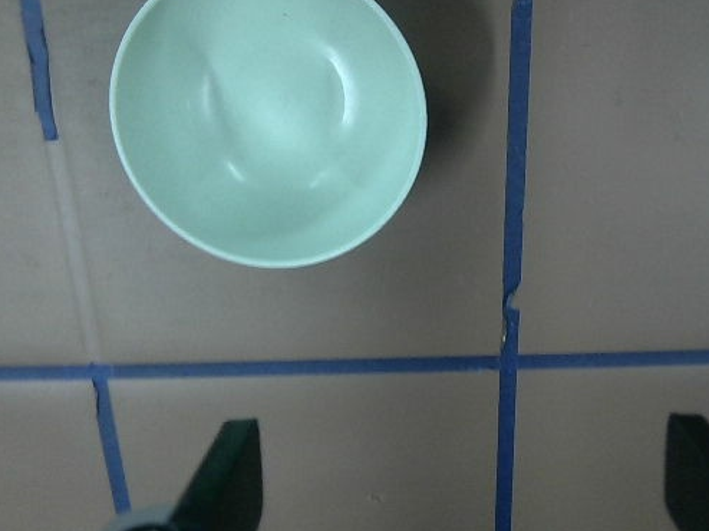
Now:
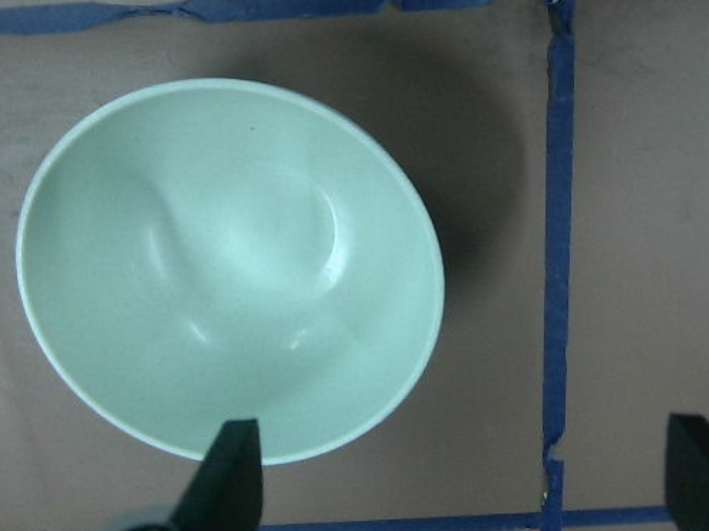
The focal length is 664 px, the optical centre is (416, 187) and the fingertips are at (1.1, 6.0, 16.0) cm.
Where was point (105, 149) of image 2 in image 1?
[174, 17]
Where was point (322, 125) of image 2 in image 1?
[341, 2]
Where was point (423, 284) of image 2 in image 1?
[410, 138]
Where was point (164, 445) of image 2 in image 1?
[210, 248]
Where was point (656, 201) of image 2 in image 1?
[595, 89]
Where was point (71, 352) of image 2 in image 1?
[147, 178]
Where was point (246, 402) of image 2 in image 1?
[268, 227]
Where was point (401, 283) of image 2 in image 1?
[393, 137]
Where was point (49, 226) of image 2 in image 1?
[134, 74]
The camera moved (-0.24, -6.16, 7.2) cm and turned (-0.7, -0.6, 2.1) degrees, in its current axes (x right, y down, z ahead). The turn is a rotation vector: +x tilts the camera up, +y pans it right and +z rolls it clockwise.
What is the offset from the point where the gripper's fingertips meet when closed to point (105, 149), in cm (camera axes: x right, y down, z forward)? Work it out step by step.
Match in image 1: (174, 17)
Lens distortion: small
Corrected for the turn = (174, 17) rotated by (0.7, 0.6, -2.1) degrees = (175, 18)
Parallax in y = 18 - 149 = -131 px
Pixels from centre = 18 - 187 = -169 px
Depth = (focal length * move down - pixels from centre * move ahead) / parallax = (664 * (-6.16) - (-169) * 7.2) / (-131) = (-4090.24 - (-1216.8)) / (-131) = -2873.44 / (-131) = 21.9 cm
Right of the camera = (x - centre x) * depth / focal length = (105 - 416) * 21.9 / 664 = -10.3 cm
Down from the camera = (y - centre y) * depth / focal length = (149 - 187) * 21.9 / 664 = -1.3 cm
Offset = (right, down, depth) - fingertips = (-10.3, -1.3, 21.9) - (1.1, 6.0, 16.0) = (-11.4, -7.3, 5.9) cm
Between the fingers? no
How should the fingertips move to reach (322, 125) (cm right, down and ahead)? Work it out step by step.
Match in image 1: (341, 2)
Lens distortion: small
Corrected for the turn = (341, 2) rotated by (0.7, 0.6, -2.1) degrees = (341, -4)
Parallax in y = -4 - 125 = -129 px
Pixels from centre = -4 - 187 = -191 px
Depth = (focal length * move down - pixels from centre * move ahead) / parallax = (664 * (-6.16) - (-191) * 7.2) / (-129) = (-4090.24 - (-1375.2)) / (-129) = -2715.04 / (-129) = 21.0 cm
Right of the camera = (x - centre x) * depth / focal length = (322 - 416) * 21.0 / 664 = -3.0 cm
Down from the camera = (y - centre y) * depth / focal length = (125 - 187) * 21.0 / 664 = -2.0 cm
Offset = (right, down, depth) - fingertips = (-3.0, -2.0, 21.0) - (1.1, 6.0, 16.0) = (-4.1, -8.0, 5.0) cm
Between the fingers? no
